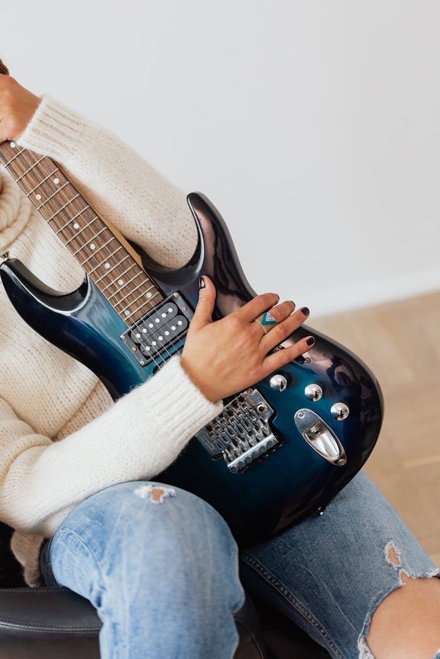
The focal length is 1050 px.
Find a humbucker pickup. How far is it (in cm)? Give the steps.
Pixel: (159, 331)
Opposite edges: (134, 356), (186, 302)
Size in the image = √((186 - 134)² + (356 - 302)²) = 75 px
Physical size ≈ 8.8 cm
Distance from the camera = focal length × physical size / size in the image = 1050 × 8.8 / 75 = 123.2 cm
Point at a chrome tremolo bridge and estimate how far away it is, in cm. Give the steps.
Pixel: (240, 431)
Opposite edges: (217, 458), (264, 399)
Size in the image = √((264 - 217)² + (458 - 399)²) = 75 px
Physical size ≈ 8.8 cm
Distance from the camera = focal length × physical size / size in the image = 1050 × 8.8 / 75 = 123.2 cm
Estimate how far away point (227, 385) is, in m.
1.179
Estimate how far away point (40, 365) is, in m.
1.317
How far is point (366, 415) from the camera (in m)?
1.182
